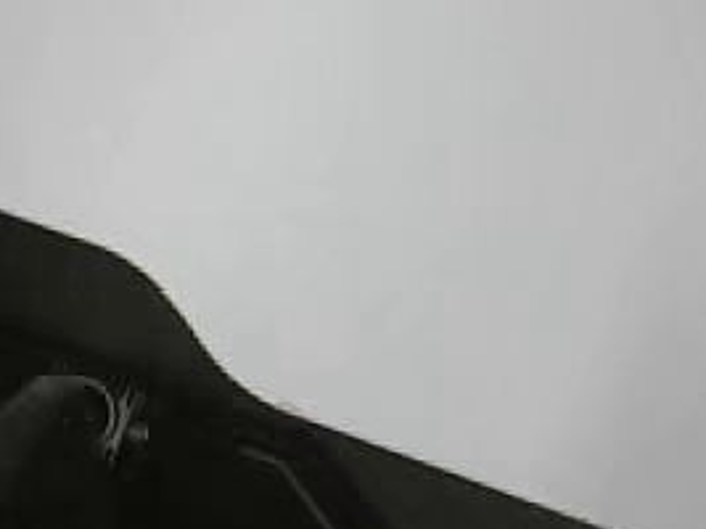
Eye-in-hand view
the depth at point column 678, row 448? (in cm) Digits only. 33.9
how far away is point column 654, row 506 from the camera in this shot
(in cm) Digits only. 33.9
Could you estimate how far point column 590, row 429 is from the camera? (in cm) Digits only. 34.2
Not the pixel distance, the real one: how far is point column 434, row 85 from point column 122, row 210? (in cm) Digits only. 9.2
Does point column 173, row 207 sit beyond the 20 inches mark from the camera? No.
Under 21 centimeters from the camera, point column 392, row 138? No.
